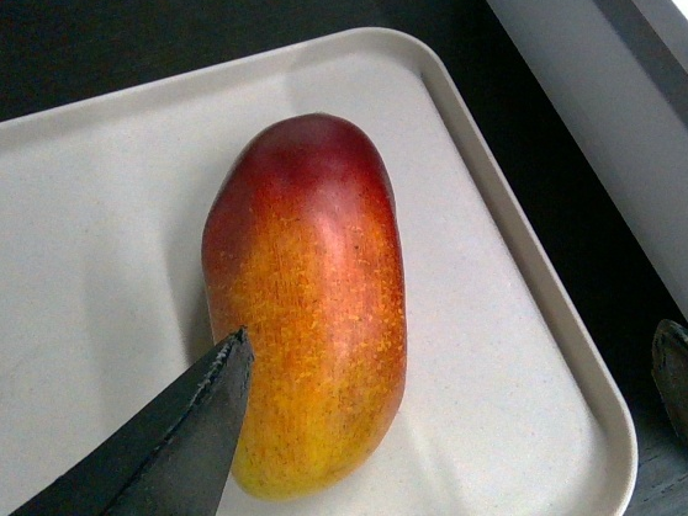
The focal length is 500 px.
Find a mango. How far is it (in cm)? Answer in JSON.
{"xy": [302, 258], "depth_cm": 13.2}
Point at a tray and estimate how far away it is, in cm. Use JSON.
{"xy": [513, 424], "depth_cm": 17.0}
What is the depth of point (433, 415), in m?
0.170
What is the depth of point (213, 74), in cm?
21.5
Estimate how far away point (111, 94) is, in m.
0.209
